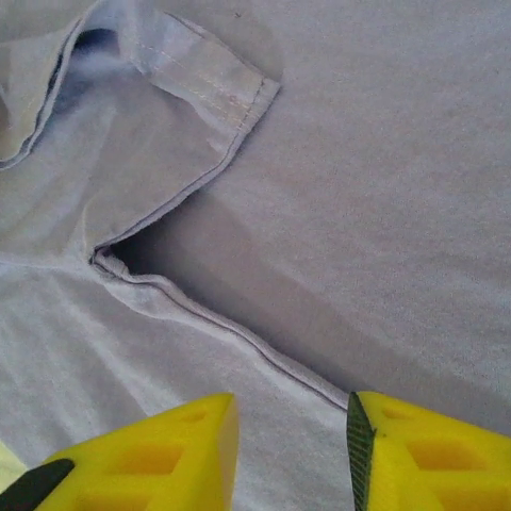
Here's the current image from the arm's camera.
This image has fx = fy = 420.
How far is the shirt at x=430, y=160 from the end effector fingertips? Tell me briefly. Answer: The gap is 87 millimetres.
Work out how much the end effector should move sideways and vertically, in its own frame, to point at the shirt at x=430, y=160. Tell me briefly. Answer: Shift 43 millimetres to the right and 42 millimetres up.
